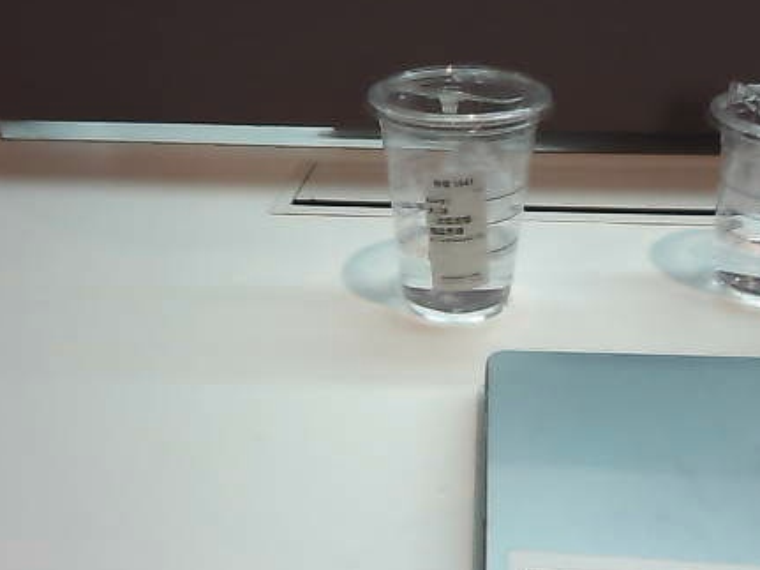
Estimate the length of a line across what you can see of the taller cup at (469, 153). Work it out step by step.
Physical size ≈ 13.7 cm
Edge pixels: (454, 66), (497, 311)
Size in the image = sqrt((497 - 454)^2 + (311 - 66)^2) = 249 px
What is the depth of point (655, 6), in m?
0.623
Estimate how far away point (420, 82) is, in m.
0.430
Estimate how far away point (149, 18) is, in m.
0.662
